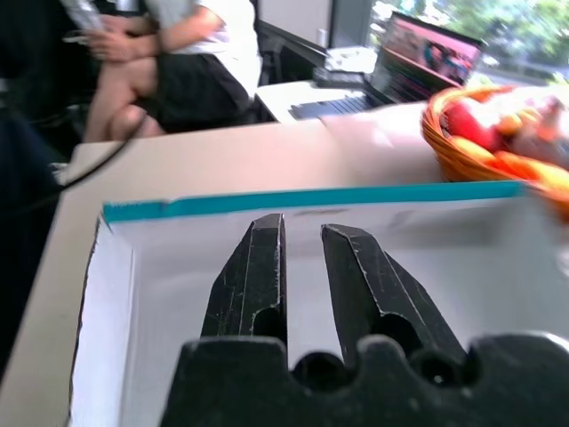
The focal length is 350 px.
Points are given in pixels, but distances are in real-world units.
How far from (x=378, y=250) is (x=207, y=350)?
0.141ft

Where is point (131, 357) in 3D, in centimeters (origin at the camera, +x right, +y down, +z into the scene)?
(-9.4, 9.1, 22.0)

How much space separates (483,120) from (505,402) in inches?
16.81

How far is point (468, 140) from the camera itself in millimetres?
387

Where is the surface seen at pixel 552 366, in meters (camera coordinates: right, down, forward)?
(0.046, 0.026, 0.059)

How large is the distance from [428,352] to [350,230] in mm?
34

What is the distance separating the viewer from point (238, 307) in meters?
0.064

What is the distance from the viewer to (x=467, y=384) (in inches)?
2.41

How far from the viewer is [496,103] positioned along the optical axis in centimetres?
42.5

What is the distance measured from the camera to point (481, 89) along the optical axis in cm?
44.8

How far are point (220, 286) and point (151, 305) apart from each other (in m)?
0.203

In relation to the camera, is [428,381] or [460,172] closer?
[428,381]

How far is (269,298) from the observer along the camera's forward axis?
0.215ft

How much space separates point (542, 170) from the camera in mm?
312

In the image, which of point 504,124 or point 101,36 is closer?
point 504,124

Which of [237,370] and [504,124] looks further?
[504,124]

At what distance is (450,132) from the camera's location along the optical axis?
41.5cm
